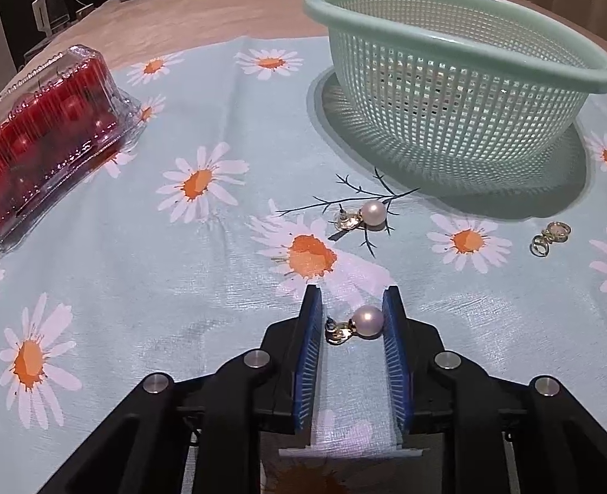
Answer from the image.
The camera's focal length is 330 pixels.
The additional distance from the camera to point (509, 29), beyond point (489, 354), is 9.3 cm.
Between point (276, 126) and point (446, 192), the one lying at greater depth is point (276, 126).
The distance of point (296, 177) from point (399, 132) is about 6.1 cm.
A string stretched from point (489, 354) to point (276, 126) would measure 17.1 cm.
